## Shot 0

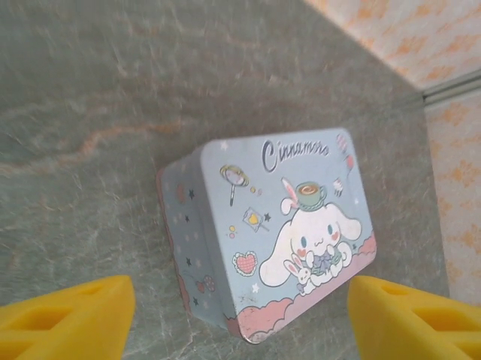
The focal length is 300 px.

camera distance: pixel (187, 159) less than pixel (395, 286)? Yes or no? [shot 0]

no

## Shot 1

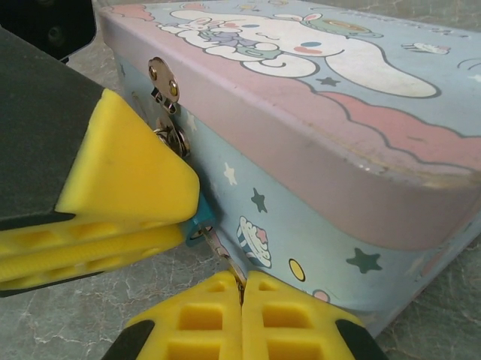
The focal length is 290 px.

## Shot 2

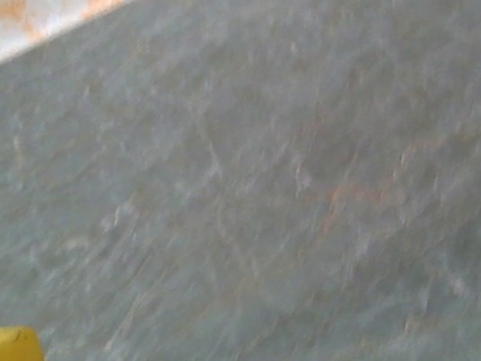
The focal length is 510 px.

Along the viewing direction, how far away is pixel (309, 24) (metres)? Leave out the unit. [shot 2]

0.358

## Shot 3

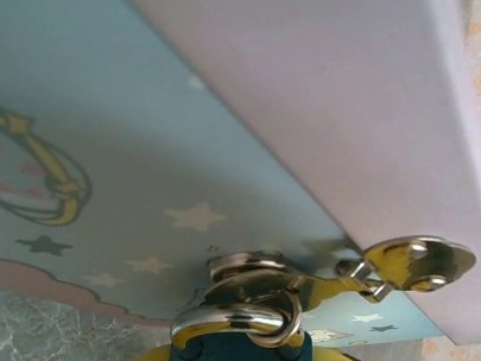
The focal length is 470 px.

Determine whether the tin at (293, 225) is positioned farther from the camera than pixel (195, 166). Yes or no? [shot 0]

yes

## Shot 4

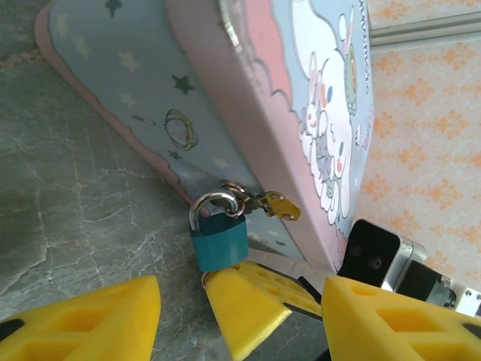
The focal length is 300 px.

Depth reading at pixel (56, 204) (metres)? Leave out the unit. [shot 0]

0.191

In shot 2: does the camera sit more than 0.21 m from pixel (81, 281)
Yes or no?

yes

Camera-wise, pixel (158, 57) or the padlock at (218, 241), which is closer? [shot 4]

pixel (158, 57)

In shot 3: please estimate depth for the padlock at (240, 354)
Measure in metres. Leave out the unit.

0.076

